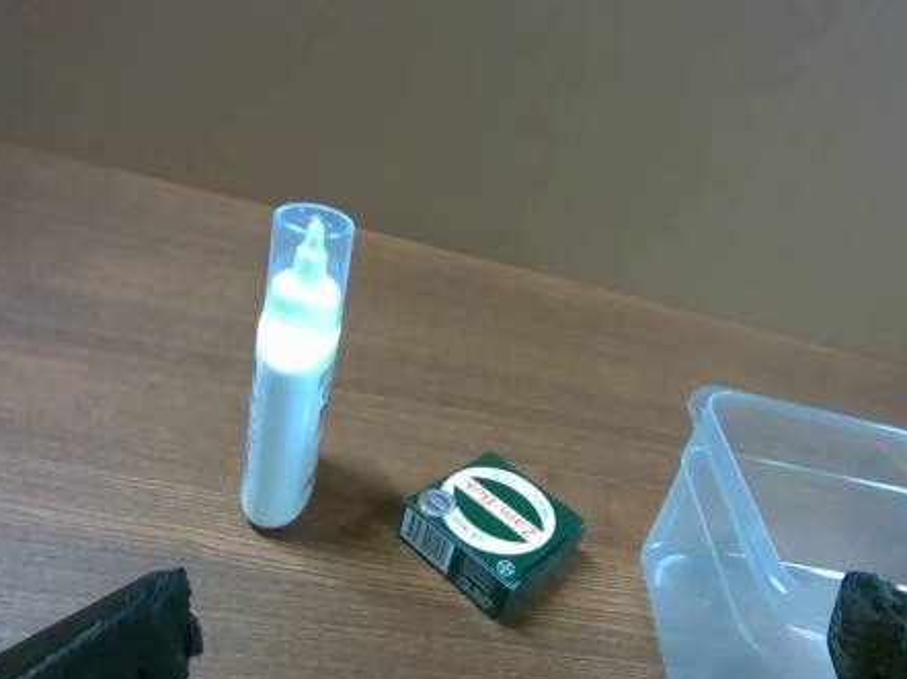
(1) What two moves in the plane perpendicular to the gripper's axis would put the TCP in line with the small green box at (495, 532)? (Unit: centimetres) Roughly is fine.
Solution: left: 1, down: 12
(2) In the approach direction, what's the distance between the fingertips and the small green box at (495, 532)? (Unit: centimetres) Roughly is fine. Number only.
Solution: 17
